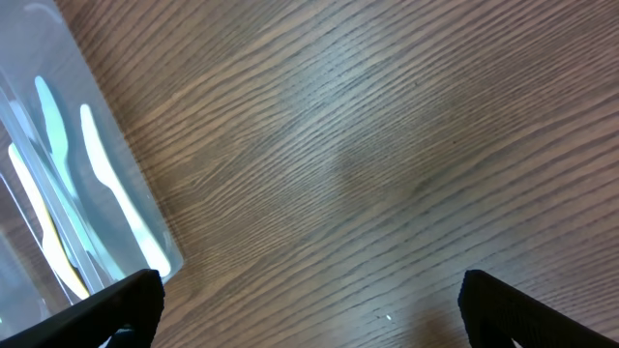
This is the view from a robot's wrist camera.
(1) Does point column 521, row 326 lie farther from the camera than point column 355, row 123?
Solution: No
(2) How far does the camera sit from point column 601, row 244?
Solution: About 21.9 cm
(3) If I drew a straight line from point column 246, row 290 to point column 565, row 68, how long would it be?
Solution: About 30.3 cm
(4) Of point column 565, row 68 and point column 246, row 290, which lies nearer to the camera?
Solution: Point column 565, row 68
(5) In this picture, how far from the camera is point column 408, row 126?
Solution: About 23.5 cm
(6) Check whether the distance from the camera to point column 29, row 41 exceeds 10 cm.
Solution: Yes
